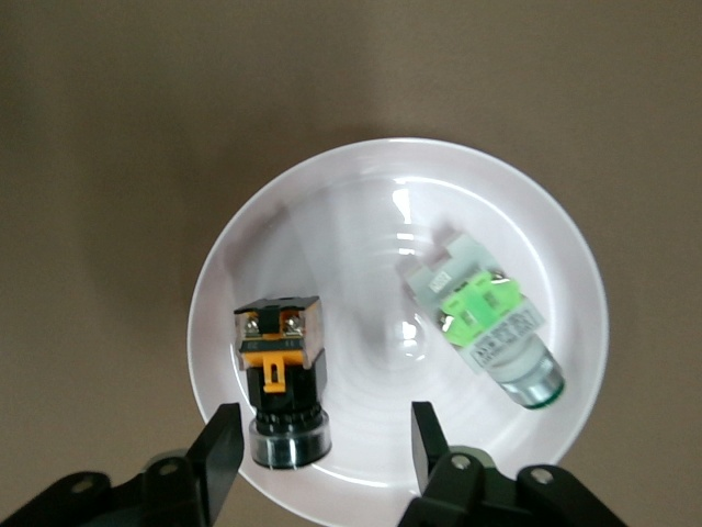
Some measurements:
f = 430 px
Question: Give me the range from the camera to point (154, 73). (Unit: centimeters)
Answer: Point (154, 73) lies at roughly 17.6 cm from the camera.

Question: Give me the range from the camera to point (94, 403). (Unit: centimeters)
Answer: Point (94, 403) lies at roughly 20.4 cm from the camera.

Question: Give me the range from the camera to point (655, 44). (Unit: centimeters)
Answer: Point (655, 44) lies at roughly 18.1 cm from the camera.

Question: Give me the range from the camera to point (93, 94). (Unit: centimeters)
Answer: Point (93, 94) lies at roughly 17.7 cm from the camera.

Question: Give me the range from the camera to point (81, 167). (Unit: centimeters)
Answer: Point (81, 167) lies at roughly 18.2 cm from the camera.

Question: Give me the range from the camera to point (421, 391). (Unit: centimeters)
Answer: Point (421, 391) lies at roughly 20.7 cm from the camera.

